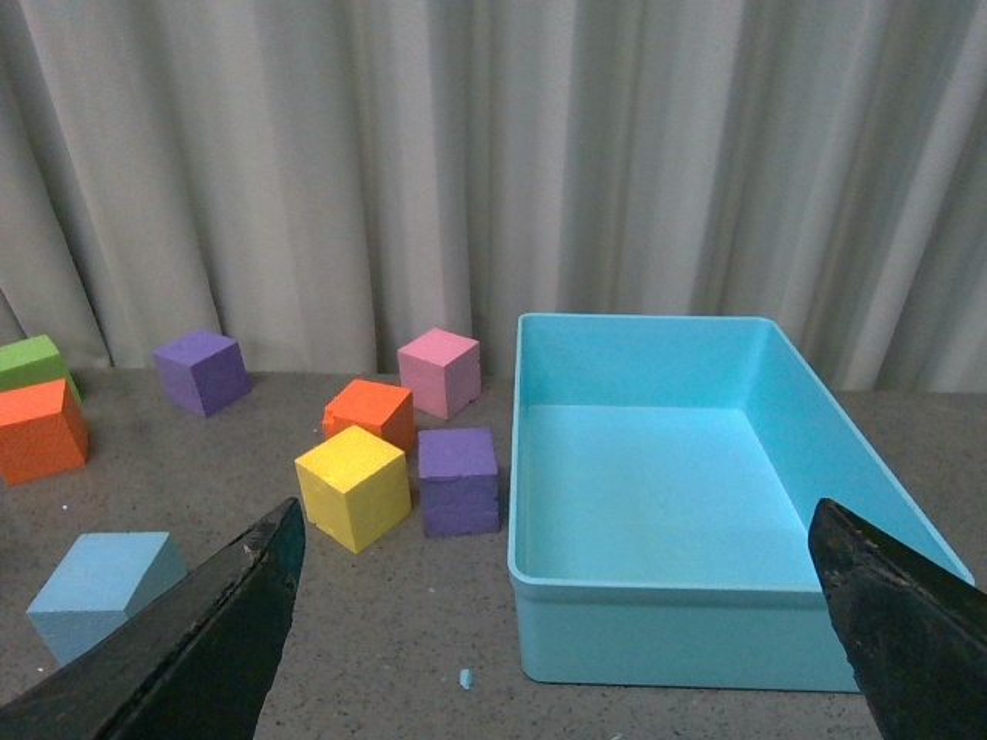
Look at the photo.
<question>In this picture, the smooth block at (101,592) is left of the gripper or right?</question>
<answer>Left.</answer>
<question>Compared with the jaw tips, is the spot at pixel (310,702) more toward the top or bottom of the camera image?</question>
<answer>Bottom.</answer>
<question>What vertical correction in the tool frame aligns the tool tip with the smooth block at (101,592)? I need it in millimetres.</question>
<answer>Down: 214 mm.</answer>
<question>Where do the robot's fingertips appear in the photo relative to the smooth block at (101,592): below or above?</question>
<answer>Above.</answer>
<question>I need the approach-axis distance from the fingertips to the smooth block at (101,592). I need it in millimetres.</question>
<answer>Roughly 165 mm.</answer>
